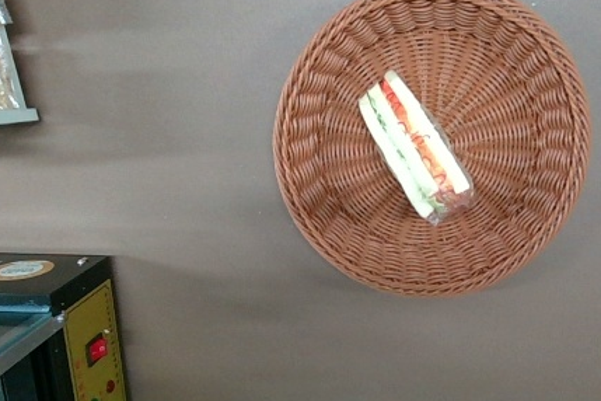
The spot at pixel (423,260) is 2.5 cm above the table.
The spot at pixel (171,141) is 0.0 cm above the table.
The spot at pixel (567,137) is 4.5 cm above the table.
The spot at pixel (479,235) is 1.5 cm above the table.
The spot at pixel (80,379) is 10.1 cm above the table.
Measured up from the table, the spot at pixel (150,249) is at 0.0 cm.
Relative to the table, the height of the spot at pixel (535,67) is 3.3 cm.
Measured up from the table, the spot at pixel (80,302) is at 8.2 cm.
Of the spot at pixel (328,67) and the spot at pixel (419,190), the spot at pixel (419,190) is higher.
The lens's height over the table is 56.5 cm.
